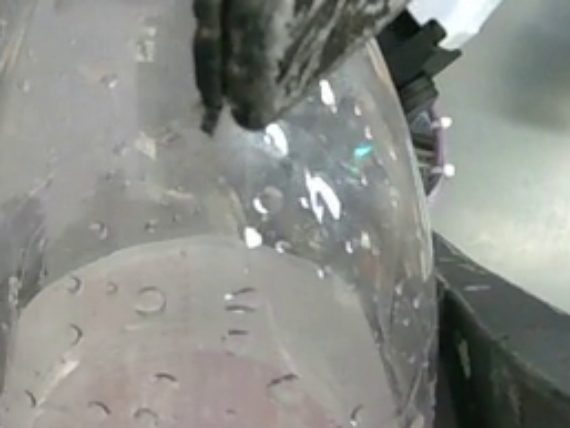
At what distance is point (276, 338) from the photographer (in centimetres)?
8.3

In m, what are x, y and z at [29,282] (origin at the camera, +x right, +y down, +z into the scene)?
(-0.024, 0.006, 0.081)

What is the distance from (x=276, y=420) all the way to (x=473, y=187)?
0.579 m

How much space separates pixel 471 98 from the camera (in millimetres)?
682

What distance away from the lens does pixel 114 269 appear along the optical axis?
7.9cm

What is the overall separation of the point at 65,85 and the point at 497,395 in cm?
4.8

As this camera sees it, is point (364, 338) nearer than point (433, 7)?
Yes

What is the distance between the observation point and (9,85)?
0.085 metres

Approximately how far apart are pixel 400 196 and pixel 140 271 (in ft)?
0.096

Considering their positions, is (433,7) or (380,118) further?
(433,7)

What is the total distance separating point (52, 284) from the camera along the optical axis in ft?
0.264

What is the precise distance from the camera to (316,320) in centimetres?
8.5

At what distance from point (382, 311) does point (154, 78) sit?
0.108 ft

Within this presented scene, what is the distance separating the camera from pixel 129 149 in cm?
7.8

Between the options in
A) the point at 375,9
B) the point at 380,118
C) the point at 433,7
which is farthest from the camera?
the point at 433,7

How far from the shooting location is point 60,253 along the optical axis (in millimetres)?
80

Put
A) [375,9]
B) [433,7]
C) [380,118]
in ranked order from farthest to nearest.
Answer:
[433,7]
[380,118]
[375,9]

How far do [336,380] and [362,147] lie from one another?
2.3cm

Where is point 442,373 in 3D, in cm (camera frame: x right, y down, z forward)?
(1.7, 1.7, 10.0)

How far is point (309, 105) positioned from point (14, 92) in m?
0.029

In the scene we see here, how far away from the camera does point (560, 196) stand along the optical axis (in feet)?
2.223

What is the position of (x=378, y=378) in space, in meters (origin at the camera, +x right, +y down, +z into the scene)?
(0.009, 0.016, 0.090)
